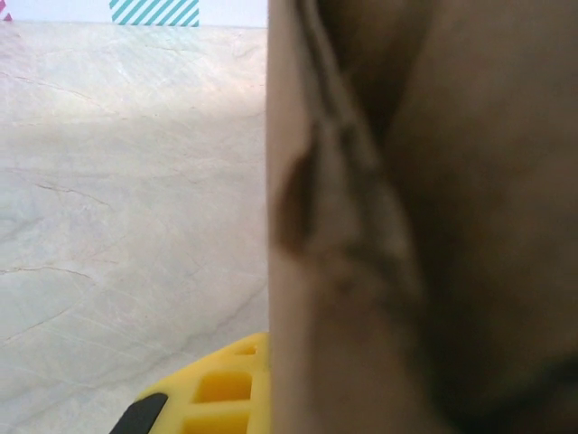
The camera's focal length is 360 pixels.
- closer one (the surface at (x=214, y=94), the surface at (x=250, y=323)): the surface at (x=250, y=323)
- camera-to-surface at (x=41, y=98) distance: 28.8 centimetres
- the surface at (x=228, y=203) depth from viewpoint: 26.5 centimetres
- the surface at (x=178, y=349) compared to the surface at (x=73, y=121), nearer: the surface at (x=178, y=349)
- the surface at (x=138, y=212) depth (from camera): 24.6 centimetres
- direct distance the surface at (x=138, y=212)–the surface at (x=228, y=203): 6.3 centimetres
- d(the surface at (x=250, y=323), the surface at (x=73, y=121)): 21.4 centimetres
